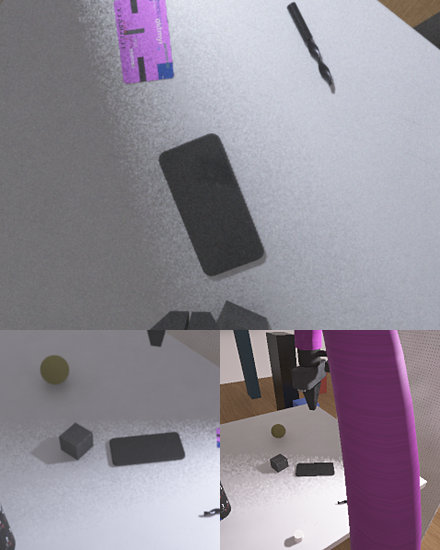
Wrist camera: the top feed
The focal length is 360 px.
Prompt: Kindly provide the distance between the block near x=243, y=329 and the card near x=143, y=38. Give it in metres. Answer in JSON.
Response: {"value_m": 0.310}

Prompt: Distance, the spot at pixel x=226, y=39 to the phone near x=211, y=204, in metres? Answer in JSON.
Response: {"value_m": 0.172}

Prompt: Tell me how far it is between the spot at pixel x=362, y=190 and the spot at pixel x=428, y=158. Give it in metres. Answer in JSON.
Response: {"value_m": 0.073}

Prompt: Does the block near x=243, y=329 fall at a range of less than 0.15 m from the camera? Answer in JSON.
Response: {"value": false}

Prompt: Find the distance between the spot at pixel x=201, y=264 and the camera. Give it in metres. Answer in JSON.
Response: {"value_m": 0.383}

